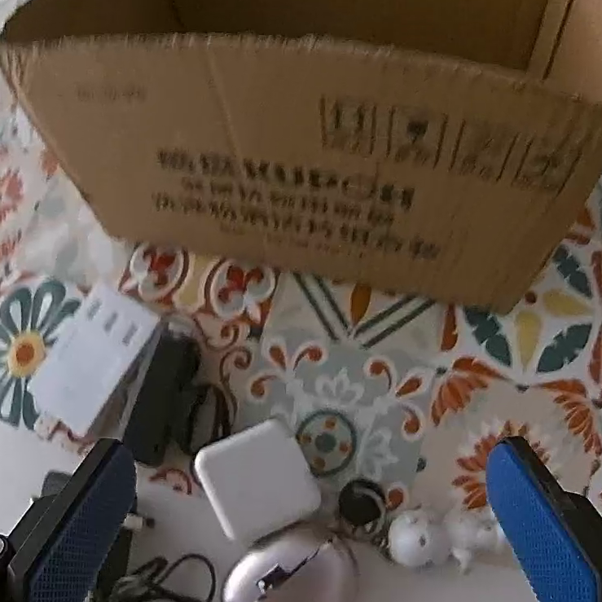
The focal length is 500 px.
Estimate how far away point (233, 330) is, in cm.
26.2
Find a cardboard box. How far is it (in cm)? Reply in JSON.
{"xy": [377, 88], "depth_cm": 13.4}
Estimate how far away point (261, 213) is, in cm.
21.7
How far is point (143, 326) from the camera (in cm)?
24.7
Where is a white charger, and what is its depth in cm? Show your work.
Pixel: (255, 478)
Opposite edges: (211, 503), (306, 459)
Size in the image = √((306 − 211)² + (503 − 459)²) = 105 px
Actual size ≈ 4.4 cm
Depth = focal length × actual size / size in the image = 500 × 4.4 / 105 = 21.0 cm
